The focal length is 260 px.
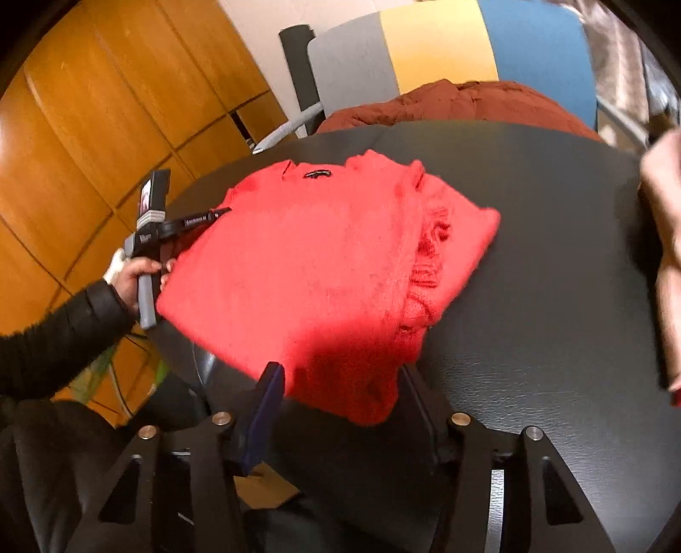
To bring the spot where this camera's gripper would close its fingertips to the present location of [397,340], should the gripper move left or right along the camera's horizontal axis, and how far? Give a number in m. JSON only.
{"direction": "right", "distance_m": 0.033}

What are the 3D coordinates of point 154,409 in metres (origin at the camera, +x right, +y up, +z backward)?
(-0.269, -0.161, -0.286)

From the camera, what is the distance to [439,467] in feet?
0.20

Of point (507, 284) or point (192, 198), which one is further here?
point (192, 198)

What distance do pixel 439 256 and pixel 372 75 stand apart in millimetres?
1010

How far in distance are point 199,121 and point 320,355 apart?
4.533 ft

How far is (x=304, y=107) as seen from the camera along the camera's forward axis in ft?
3.50

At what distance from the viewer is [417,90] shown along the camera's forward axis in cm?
54.0

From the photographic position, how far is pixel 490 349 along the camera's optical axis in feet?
0.49

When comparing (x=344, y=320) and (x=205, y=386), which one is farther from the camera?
(x=205, y=386)

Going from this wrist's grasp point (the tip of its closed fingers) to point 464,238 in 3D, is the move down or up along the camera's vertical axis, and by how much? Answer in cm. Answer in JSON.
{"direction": "up", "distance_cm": 8.1}

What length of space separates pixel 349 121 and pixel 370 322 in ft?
2.53

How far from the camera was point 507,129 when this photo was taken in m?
0.30

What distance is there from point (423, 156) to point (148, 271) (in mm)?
405

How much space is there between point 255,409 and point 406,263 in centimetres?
12.1

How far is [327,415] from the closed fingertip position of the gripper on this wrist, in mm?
57

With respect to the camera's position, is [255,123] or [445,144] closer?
[445,144]

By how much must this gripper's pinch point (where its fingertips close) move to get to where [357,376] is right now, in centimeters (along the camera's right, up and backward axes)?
(0.9, -0.8, -1.6)

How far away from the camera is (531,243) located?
178mm

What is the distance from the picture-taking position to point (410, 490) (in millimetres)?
117

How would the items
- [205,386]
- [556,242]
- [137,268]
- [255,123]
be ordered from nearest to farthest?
1. [556,242]
2. [205,386]
3. [137,268]
4. [255,123]

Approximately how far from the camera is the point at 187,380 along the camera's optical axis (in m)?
0.24

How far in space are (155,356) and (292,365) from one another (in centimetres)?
115.0

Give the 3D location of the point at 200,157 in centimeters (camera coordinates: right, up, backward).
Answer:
(-68.3, 69.1, -101.6)

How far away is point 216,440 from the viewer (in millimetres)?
64

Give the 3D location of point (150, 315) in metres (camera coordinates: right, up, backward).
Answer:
(-0.253, -0.023, -0.284)

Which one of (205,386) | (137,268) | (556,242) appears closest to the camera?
(556,242)
